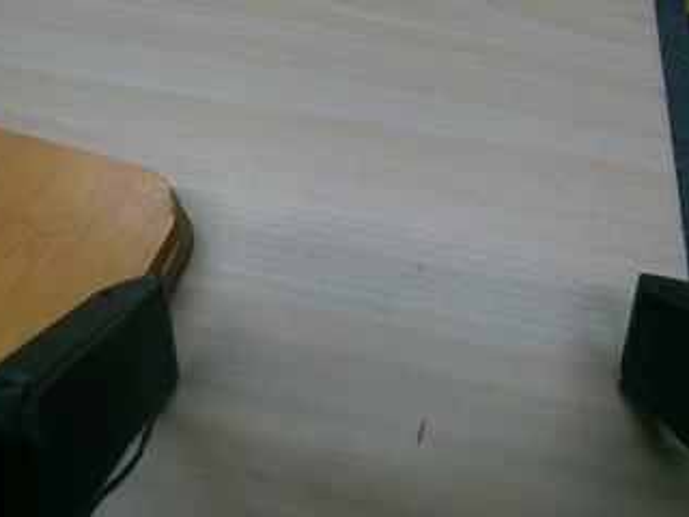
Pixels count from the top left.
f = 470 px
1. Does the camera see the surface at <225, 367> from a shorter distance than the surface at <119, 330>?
No.
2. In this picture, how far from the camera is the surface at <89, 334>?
~63 mm.
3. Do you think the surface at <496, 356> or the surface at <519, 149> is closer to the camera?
The surface at <496, 356>.
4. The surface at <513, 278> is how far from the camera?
~108 mm.
